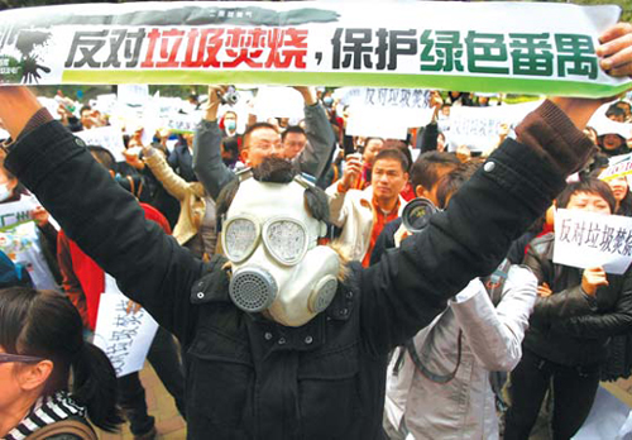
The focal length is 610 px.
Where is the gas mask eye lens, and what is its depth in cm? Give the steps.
Position in the image: (286, 240)
Edges: (272, 221), (298, 261)
Span in pixels = sqrt((298 - 272)**2 + (261 - 221)**2) = 48 px
True span ~ 8.0 cm
Depth = focal length * true span / span in pixels = 610 * 8.0 / 48 = 101.7 cm
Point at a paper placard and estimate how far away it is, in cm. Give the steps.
Position in the image: (123, 331)
Edges: (106, 275), (134, 371)
Span in pixels = sqrt((134 - 106)**2 + (371 - 275)**2) = 100 px
True span ~ 28.6 cm
Depth = focal length * true span / span in pixels = 610 * 28.6 / 100 = 174.5 cm
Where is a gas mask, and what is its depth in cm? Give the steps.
Position in the image: (278, 253)
Edges: (253, 178), (302, 324)
Span in pixels = sqrt((302 - 253)**2 + (324 - 178)**2) = 154 px
True span ~ 26.0 cm
Depth = focal length * true span / span in pixels = 610 * 26.0 / 154 = 103.0 cm
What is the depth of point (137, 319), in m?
1.762
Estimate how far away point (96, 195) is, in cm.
96.6
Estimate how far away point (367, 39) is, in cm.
99.1
